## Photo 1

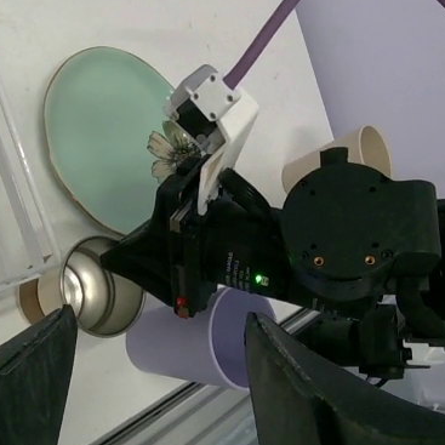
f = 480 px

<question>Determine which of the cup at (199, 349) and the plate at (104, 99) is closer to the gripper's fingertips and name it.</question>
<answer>The cup</answer>
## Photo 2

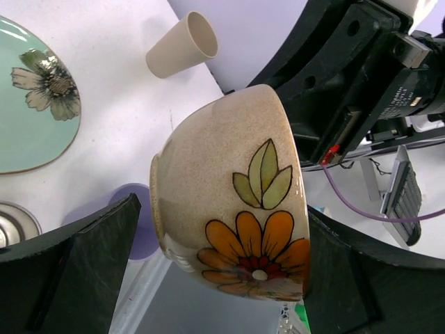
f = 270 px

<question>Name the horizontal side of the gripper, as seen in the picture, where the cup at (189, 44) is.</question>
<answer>Left</answer>
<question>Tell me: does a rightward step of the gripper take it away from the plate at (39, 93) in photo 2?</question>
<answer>Yes</answer>
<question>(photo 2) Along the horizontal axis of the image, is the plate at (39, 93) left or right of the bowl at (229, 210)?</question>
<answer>Left</answer>
